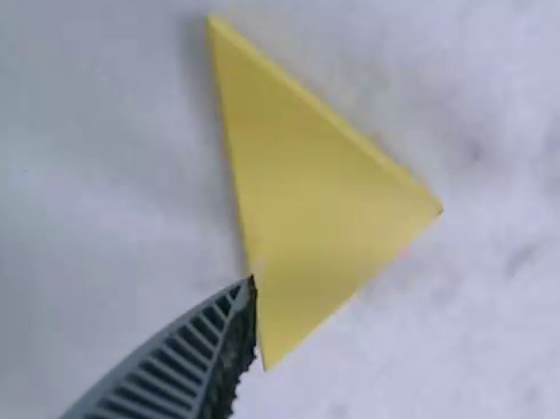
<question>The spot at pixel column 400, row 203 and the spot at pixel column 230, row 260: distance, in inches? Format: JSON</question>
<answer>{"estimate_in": 1.9}</answer>
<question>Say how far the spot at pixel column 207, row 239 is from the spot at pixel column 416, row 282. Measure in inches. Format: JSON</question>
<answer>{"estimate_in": 2.4}</answer>
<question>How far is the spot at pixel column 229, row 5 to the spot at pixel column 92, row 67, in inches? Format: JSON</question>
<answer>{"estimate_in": 1.4}</answer>
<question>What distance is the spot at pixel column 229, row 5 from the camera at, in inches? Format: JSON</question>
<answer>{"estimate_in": 4.5}</answer>
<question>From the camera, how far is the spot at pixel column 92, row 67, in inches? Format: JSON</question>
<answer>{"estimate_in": 4.7}</answer>
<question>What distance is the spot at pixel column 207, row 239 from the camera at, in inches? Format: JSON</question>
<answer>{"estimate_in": 5.6}</answer>
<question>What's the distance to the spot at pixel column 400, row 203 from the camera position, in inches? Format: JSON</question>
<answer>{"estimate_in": 5.1}</answer>
